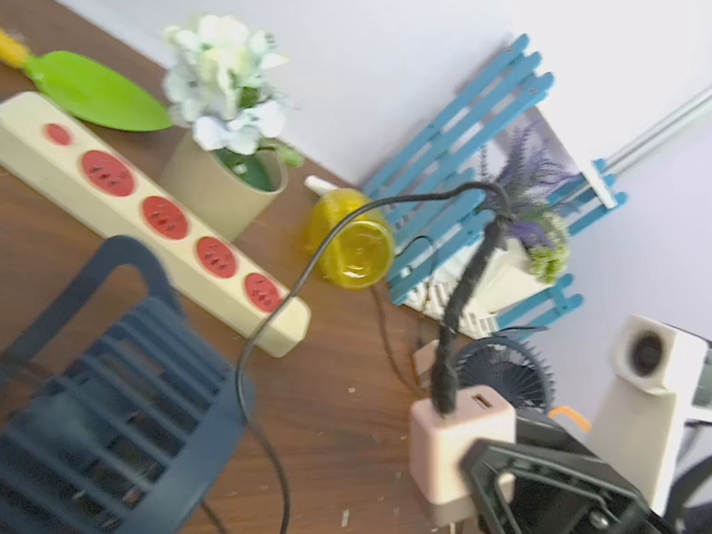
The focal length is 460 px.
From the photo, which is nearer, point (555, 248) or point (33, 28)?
point (33, 28)

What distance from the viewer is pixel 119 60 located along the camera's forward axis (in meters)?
0.529

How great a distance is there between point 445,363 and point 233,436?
0.095 m

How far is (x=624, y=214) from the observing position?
0.808 metres

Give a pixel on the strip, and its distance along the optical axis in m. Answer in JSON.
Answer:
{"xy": [147, 214], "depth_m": 0.378}

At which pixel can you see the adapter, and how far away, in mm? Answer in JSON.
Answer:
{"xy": [456, 456], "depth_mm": 191}

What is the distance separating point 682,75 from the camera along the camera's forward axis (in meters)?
0.762

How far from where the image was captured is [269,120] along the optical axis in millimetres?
356

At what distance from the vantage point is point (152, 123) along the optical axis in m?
0.472

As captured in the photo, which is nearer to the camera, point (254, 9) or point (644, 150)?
point (254, 9)

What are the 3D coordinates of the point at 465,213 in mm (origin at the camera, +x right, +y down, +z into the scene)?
(142, -60, 574)

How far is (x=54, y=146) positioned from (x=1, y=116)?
31 millimetres

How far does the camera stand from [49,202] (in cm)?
36.9

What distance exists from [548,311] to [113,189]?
0.673 meters

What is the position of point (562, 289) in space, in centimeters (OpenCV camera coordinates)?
(35.5, 3.9, 75.4)

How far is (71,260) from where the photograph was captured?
36.0 centimetres

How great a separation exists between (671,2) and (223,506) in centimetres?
82.9

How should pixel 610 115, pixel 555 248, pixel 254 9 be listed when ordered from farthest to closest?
1. pixel 610 115
2. pixel 555 248
3. pixel 254 9

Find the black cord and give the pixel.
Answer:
(312, 261)

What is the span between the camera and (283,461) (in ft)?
1.237
